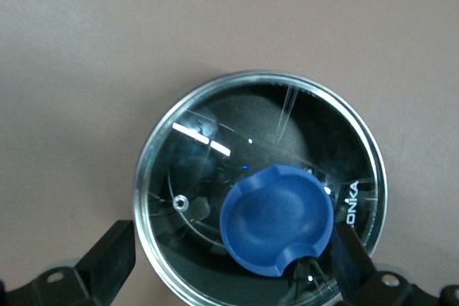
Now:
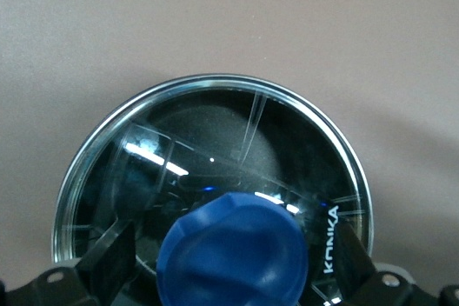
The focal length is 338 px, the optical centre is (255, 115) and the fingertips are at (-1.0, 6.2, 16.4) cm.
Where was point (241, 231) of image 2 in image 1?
[284, 193]
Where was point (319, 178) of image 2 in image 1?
[343, 159]
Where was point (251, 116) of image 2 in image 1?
[285, 105]
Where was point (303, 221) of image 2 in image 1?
[329, 191]
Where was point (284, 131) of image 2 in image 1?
[313, 119]
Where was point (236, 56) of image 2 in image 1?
[272, 53]
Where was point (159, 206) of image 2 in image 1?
[210, 176]
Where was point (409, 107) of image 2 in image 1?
[425, 101]
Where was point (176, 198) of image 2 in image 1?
[223, 171]
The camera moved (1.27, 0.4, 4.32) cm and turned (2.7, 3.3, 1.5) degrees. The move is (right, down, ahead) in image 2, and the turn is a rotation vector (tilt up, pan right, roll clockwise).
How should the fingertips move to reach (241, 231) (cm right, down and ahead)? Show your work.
In image 1: (284, 193)
Lens distortion: small
Corrected for the turn = (284, 193) rotated by (-2.7, -3.3, -1.5) degrees = (267, 209)
Shift in x = 267 - 241 = 26 px
Pixels from centre = 267 - 255 = 12 px
Depth = (focal length · move right - pixels from centre · move ahead) / shift = (338 · 1.27 - 12 · 4.32) / 26 = (429.26 - 51.84) / 26 = 377.42 / 26 = 14.5 cm
Right of the camera = (x - centre x) · depth / focal length = (241 - 255) · 14.5 / 338 = -0.6 cm
Down from the camera = (y - centre y) · depth / focal length = (231 - 115) · 14.5 / 338 = 5.0 cm
From the fingertips = (right, down, depth) - fingertips = (-0.6, 5.0, 14.5) - (-1.0, 6.2, 16.4) = (0.4, -1.2, -1.9) cm
Would closing now pinch that exact spot? maybe
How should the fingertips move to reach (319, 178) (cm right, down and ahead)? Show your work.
In image 1: (343, 159)
Lens distortion: small
Corrected for the turn = (343, 159) rotated by (-2.7, -3.3, -1.5) degrees = (324, 173)
Shift in x = 324 - 319 = 5 px, too small to triangulate
Estimated depth ≈ 21.8 cm
Right of the camera = (x - centre x) · depth / focal length = (319 - 255) · 21.8 / 338 = 4.1 cm
Down from the camera = (y - centre y) · depth / focal length = (178 - 115) · 21.8 / 338 = 4.1 cm
From the fingertips = (right, down, depth) - fingertips = (4.1, 4.1, 21.8) - (-1.0, 6.2, 16.4) = (5.1, -2.1, 5.4) cm
Would closing now pinch that exact spot? no
